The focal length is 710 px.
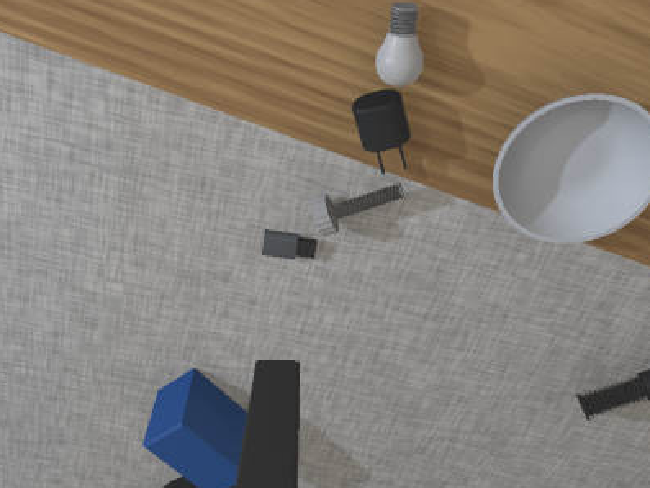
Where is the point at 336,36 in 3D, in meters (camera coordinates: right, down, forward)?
(0.006, -0.110, 0.374)

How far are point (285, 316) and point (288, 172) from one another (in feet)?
0.367

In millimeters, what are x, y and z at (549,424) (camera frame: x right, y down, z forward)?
(167, 134, 543)

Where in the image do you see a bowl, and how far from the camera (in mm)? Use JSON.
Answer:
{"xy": [580, 167], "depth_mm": 413}

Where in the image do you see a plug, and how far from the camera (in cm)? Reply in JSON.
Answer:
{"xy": [382, 122], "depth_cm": 37.6}

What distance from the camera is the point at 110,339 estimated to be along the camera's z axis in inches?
19.71

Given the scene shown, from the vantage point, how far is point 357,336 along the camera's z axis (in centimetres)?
49.6

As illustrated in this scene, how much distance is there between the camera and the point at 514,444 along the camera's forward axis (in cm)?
55.6

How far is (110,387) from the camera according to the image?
527 mm

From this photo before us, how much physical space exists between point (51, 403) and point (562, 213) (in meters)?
0.390

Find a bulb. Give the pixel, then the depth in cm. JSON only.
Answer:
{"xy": [400, 48], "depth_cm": 35.5}

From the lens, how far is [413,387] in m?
0.523

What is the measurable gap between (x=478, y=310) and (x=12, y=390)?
0.345 m

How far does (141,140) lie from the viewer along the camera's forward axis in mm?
412

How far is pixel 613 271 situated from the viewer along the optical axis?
462 millimetres

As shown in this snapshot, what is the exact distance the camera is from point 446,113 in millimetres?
398

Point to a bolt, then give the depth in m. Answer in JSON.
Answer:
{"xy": [347, 207], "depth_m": 0.416}
